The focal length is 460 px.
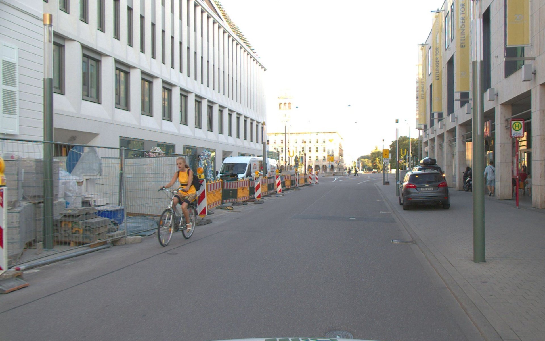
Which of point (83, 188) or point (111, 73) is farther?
point (111, 73)

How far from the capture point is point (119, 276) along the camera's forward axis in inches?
250

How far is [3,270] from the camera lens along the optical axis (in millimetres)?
5861

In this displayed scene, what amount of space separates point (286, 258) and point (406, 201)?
11282 millimetres

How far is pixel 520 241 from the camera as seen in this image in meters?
9.51

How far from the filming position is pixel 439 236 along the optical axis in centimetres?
1077

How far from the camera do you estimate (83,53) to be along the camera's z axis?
64.3ft

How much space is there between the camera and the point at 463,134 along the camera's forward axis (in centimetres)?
3099

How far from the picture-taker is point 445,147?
36.4 metres

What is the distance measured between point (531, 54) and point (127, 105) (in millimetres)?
18467

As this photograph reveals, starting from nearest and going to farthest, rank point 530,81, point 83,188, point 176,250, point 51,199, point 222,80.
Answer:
point 176,250, point 51,199, point 83,188, point 530,81, point 222,80

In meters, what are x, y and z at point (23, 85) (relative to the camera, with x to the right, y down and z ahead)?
(-8.45, -2.60, 15.29)

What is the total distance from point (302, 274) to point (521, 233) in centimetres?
658

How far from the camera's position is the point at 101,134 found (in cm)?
2055

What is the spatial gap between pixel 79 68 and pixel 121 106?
416cm

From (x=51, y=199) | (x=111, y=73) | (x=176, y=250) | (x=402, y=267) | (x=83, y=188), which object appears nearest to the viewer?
(x=402, y=267)

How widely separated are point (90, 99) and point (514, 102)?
19148mm

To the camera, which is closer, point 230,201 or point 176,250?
point 176,250

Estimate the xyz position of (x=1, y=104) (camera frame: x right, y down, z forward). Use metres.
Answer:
(-8.58, -1.86, 14.29)

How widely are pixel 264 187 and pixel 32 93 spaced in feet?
45.3

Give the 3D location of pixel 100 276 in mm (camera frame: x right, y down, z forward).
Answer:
(-2465, 1456, 6413)

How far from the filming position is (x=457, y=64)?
2686cm

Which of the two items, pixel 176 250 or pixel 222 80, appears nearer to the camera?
pixel 176 250
